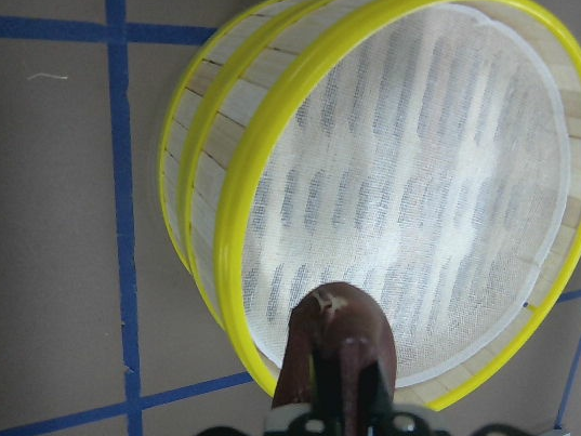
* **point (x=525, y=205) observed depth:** 30.5 cm
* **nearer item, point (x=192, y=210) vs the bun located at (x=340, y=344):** the bun located at (x=340, y=344)
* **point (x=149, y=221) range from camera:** 30.4 cm
